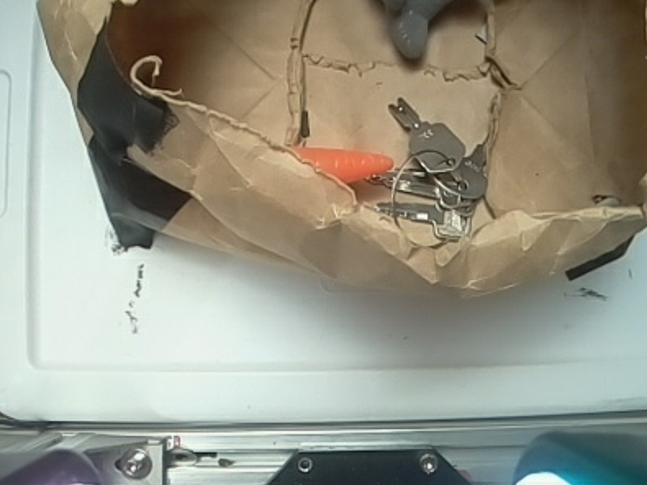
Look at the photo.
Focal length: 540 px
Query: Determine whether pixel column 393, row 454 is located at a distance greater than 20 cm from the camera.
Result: yes
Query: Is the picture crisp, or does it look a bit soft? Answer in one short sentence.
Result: It looks a bit soft and grainy, with fine details not fully sharp.
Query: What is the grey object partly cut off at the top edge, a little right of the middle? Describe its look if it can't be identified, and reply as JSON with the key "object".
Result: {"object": "a smooth grey item with a rounded, knob-like end, only partly in view"}
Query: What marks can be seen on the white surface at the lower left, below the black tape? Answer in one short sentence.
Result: There are small, dark, scribble-like smudges running down the white surface.
